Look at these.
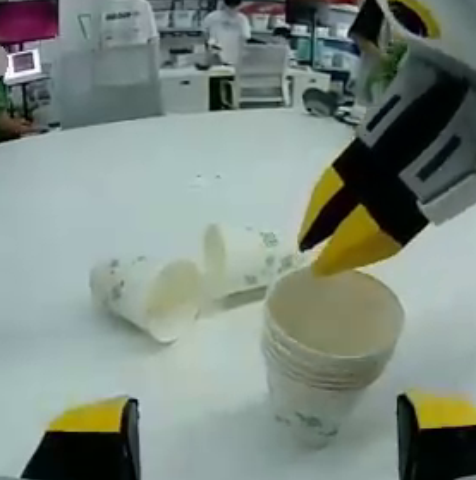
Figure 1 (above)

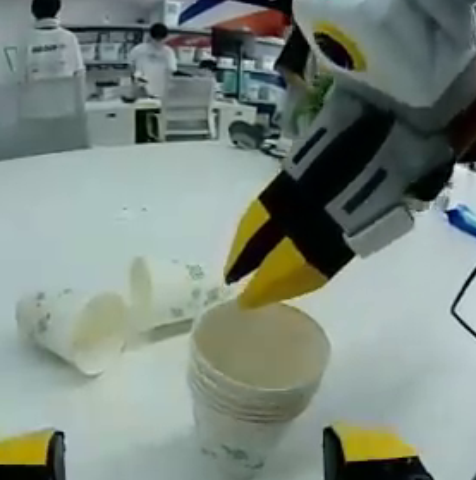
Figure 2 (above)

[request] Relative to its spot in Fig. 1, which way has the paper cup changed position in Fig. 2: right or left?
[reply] left
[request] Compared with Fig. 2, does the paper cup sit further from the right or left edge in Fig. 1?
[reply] left
